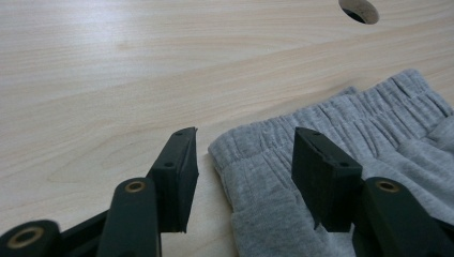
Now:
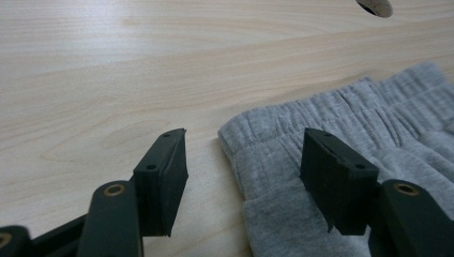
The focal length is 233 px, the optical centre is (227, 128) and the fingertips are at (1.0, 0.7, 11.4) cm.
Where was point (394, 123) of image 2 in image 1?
[372, 135]
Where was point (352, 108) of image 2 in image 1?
[332, 122]
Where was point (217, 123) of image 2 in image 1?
[208, 139]
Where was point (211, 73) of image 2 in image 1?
[202, 91]
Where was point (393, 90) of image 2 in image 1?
[376, 100]
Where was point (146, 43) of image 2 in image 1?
[140, 66]
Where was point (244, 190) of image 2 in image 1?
[232, 202]
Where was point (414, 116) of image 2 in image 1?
[396, 124]
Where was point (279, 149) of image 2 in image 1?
[263, 164]
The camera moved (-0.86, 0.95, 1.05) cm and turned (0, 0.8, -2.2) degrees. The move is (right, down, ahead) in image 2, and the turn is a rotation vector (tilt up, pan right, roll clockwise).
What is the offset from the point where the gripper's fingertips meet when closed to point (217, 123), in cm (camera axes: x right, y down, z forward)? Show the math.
Match in image 1: (208, 139)
Lens distortion: small
With the camera's turn undone = (208, 139) rotated by (0, -0.8, 2.2) degrees = (204, 138)
Parallax in y = 138 − 123 = 15 px
Pixels from centre = 138 − 128 = 10 px
Depth = (focal length × move down − pixels from centre × move ahead) ÷ parallax = (233 × 0.95 − 10 × 1.05) ÷ 15 = (221.35 − 10.5) ÷ 15 = 210.85 ÷ 15 = 14.1 cm
Right of the camera = (x − centre x) × depth ÷ focal length = (217 − 227) × 14.1 ÷ 233 = -0.6 cm
Down from the camera = (y − centre y) × depth ÷ focal length = (123 − 128) × 14.1 ÷ 233 = -0.3 cm
Offset = (right, down, depth) − fingertips = (-0.6, -0.3, 14.1) − (1.0, 0.7, 11.4) = (-1.6, -1.0, 2.7) cm
Between the fingers? no
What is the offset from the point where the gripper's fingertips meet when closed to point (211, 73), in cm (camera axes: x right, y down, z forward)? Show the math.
Match in image 1: (202, 91)
Lens distortion: small
With the camera's turn undone = (202, 91) rotated by (0, -0.8, 2.2) degrees = (200, 90)
Parallax in y = 90 − 73 = 17 px
Pixels from centre = 90 − 128 = -38 px
Depth = (focal length × move down − pixels from centre × move ahead) ÷ parallax = (233 × 0.95 − (-38) × 1.05) ÷ 17 = (221.35 − (-39.9)) ÷ 17 = 261.25 ÷ 17 = 15.4 cm
Right of the camera = (x − centre x) × depth ÷ focal length = (211 − 227) × 15.4 ÷ 233 = -1.1 cm
Down from the camera = (y − centre y) × depth ÷ focal length = (73 − 128) × 15.4 ÷ 233 = -3.6 cm
Offset = (right, down, depth) − fingertips = (-1.1, -3.6, 15.4) − (1.0, 0.7, 11.4) = (-2.1, -4.3, 4.0) cm
Between the fingers? no
